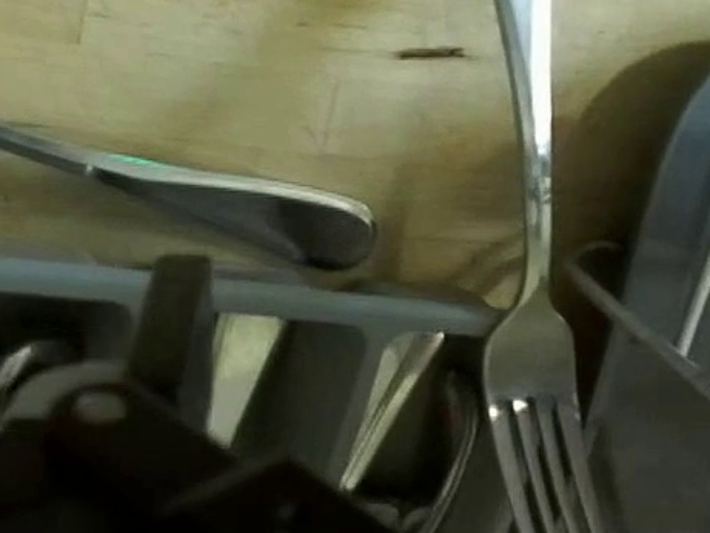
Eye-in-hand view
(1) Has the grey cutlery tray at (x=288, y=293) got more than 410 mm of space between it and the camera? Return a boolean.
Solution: False
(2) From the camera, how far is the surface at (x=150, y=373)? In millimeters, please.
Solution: 124
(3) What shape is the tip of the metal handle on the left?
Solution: Rounded and flat
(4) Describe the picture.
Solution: A fork and the rounded handle of another metal utensil lie by a grey divided tray on a light wooden surface, with dark gripper parts at the lower left.
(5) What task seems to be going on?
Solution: The robot seems to be sorting cutlery into a tray.
